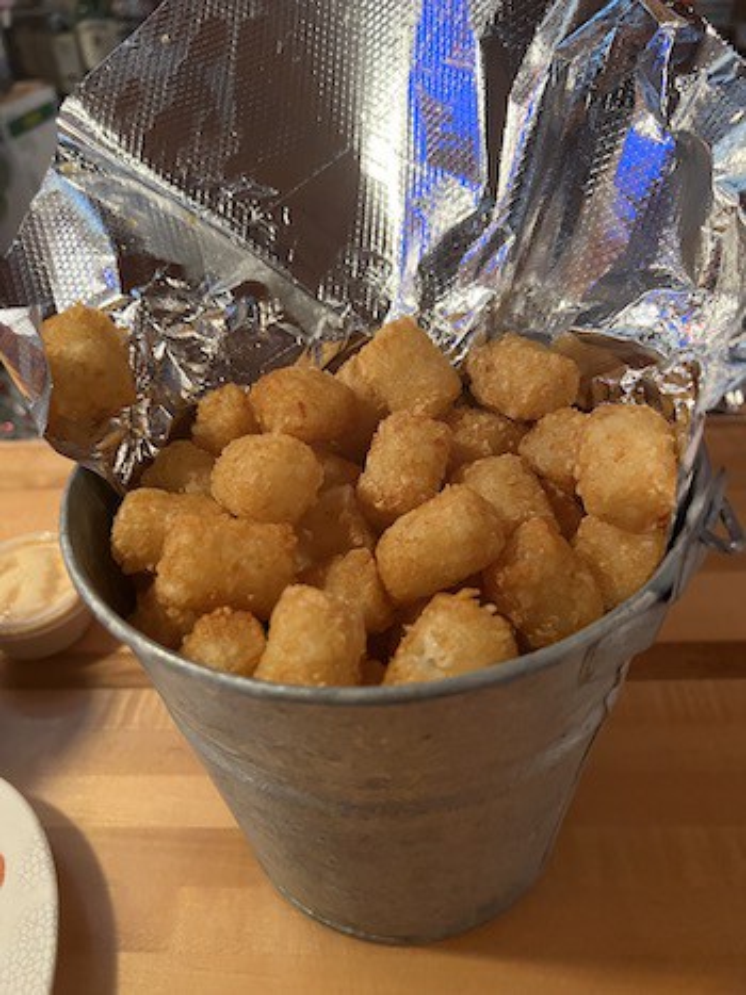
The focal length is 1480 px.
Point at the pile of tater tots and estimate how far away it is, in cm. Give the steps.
Pixel: (397, 514)
Endpoints: (116, 557), (674, 471)
Size in the image = sqrt((674 - 116)^2 + (557 - 471)^2) = 565 px
Actual size ≈ 13.6 cm
Distance from the camera = focal length * actual size / size in the image = 1480 * 13.6 / 565 = 35.6 cm
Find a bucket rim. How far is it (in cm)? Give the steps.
Pixel: (374, 691)
Endpoints: (111, 633), (674, 582)
Size in the image = sqrt((674 - 111)^2 + (633 - 582)^2) = 565 px
Actual size ≈ 11.3 cm
Distance from the camera = focal length * actual size / size in the image = 1480 * 11.3 / 565 = 29.6 cm
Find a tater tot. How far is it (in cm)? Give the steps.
Pixel: (224, 565)
Endpoints: (158, 567), (293, 561)
Size in the image = sqrt((293 - 158)^2 + (567 - 561)^2) = 135 px
Actual size ≈ 3.1 cm
Distance from the camera = focal length * actual size / size in the image = 1480 * 3.1 / 135 = 34.0 cm
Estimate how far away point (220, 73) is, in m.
0.427
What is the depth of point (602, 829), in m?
0.404
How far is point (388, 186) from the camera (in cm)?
44.4
